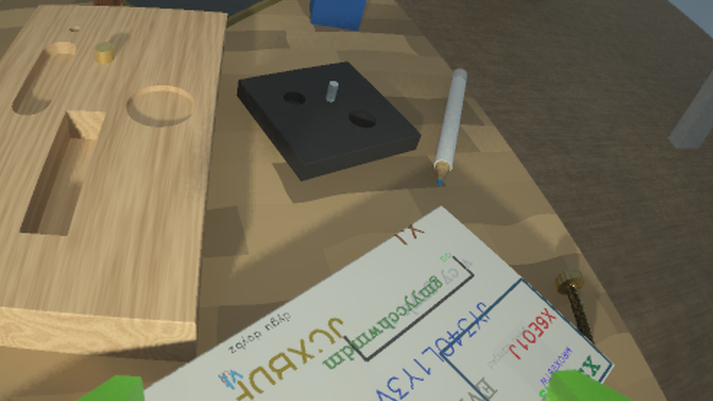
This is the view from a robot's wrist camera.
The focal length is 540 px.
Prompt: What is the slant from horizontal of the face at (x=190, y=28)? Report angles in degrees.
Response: 0 deg.

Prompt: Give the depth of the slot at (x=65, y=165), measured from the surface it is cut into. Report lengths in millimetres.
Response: 17 mm.

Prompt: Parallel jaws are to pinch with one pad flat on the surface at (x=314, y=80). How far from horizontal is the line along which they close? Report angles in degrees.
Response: 90 deg.

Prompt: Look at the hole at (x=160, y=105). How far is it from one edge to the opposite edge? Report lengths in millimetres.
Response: 33 mm.

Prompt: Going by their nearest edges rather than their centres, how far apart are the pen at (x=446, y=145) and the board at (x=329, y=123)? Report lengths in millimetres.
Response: 11 mm.

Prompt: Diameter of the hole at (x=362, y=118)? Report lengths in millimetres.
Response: 16 mm.

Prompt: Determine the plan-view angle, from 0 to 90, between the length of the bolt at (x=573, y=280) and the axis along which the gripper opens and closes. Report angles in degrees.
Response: 90 deg.

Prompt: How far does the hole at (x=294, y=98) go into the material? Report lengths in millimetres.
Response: 6 mm.

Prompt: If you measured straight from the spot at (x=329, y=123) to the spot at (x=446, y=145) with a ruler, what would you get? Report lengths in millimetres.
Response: 66 mm.

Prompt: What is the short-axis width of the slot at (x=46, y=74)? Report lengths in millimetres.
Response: 20 mm.

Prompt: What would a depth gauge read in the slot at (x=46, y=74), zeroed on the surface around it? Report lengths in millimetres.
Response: 8 mm.

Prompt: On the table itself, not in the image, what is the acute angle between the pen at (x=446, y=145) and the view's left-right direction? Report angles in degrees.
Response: 76 deg.

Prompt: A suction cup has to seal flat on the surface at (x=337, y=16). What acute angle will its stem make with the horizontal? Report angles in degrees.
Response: 0 deg.

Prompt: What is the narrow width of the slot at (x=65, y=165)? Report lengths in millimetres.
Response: 20 mm.

